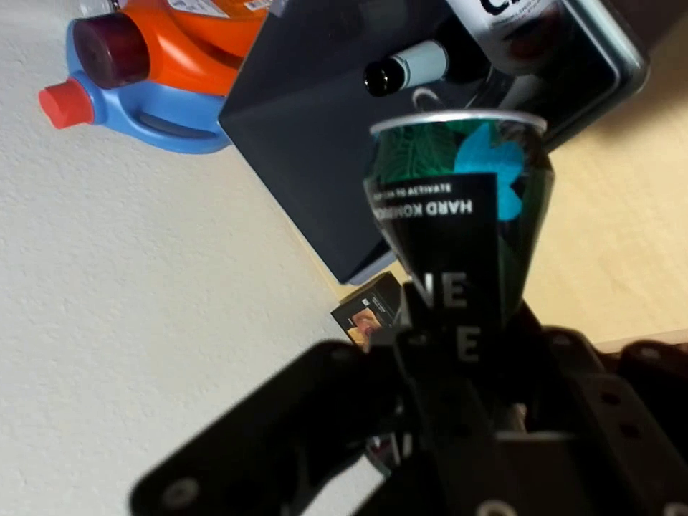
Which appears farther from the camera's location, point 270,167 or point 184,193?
point 184,193

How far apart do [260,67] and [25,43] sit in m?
0.699

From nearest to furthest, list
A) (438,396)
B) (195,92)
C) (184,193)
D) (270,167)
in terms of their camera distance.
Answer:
(438,396) → (270,167) → (195,92) → (184,193)

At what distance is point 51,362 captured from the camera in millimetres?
718

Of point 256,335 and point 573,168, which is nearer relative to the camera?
point 573,168

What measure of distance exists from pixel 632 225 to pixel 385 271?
38.8cm

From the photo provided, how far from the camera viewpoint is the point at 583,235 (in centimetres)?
60.4

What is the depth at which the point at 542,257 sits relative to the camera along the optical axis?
0.654 m

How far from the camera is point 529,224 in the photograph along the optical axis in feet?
0.449

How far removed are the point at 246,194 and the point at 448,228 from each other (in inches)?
33.74

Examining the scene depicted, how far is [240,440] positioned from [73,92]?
67.7 cm

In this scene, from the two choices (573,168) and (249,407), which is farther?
(573,168)

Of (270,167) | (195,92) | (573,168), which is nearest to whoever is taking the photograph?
(270,167)

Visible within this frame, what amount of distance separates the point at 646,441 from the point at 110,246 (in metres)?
0.822

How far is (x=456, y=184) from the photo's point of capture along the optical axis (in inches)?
5.07

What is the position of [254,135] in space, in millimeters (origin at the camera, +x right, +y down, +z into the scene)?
(-60, -83, 356)

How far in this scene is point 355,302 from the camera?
87.2 centimetres

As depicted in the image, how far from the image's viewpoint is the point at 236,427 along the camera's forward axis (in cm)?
9.6

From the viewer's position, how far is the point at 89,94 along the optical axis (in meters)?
0.655

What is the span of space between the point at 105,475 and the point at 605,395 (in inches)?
30.19

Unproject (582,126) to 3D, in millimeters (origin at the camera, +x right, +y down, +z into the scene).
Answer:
(94, -52, 204)

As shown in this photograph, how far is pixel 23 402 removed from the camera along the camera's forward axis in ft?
2.256

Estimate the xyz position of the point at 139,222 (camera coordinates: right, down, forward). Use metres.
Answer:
(-0.320, -0.056, 0.836)
